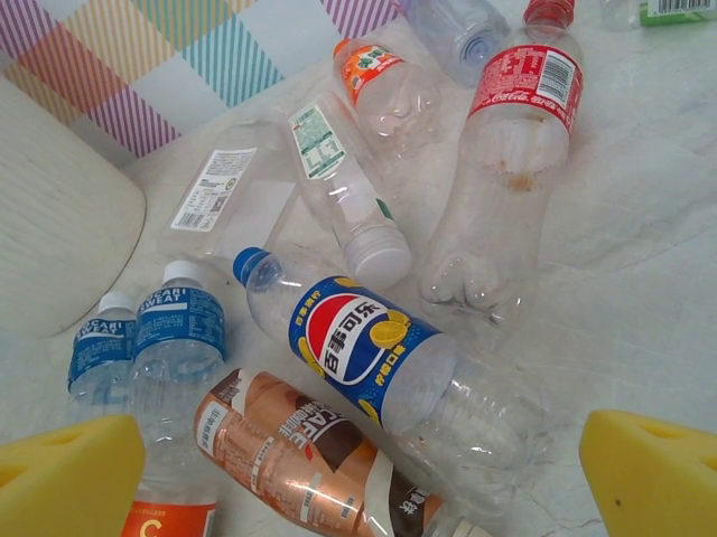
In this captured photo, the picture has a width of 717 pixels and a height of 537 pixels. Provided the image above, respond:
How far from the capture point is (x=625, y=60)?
0.290 m

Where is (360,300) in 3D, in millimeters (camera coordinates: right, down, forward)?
(4, 16, 236)

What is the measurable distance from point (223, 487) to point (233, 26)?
45.9 cm

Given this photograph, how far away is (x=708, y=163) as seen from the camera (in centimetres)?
23.3

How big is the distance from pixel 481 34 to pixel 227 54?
0.319 m

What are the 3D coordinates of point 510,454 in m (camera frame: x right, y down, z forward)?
(0.061, 0.072, 0.171)

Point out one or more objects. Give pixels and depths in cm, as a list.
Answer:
- blue-label bottle (356, 339): 21.8 cm

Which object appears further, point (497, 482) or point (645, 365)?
point (645, 365)

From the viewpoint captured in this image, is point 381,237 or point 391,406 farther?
point 381,237

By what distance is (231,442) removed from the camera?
22.5 centimetres

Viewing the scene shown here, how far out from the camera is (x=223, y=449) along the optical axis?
22.7 cm

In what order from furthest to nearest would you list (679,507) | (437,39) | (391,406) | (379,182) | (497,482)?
(437,39)
(379,182)
(391,406)
(497,482)
(679,507)

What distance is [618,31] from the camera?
0.304 m

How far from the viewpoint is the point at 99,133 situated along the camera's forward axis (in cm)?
60.2

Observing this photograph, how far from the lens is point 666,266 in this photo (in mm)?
220

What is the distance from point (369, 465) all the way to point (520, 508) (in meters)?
0.073

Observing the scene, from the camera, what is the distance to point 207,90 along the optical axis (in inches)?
21.58

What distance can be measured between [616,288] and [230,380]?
0.707 ft
